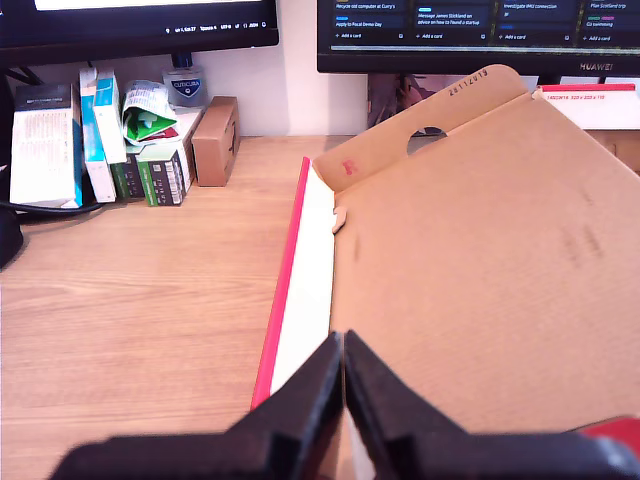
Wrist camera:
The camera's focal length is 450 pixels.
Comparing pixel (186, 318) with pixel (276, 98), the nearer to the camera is pixel (186, 318).
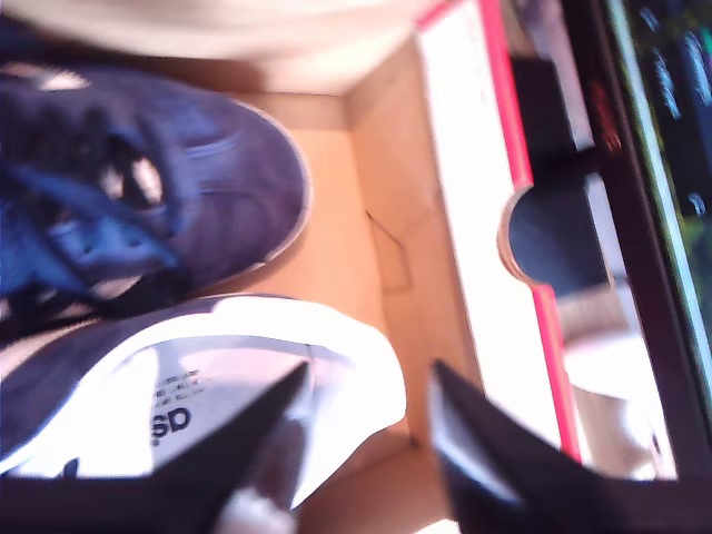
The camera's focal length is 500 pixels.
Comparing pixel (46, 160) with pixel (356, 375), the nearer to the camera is pixel (46, 160).
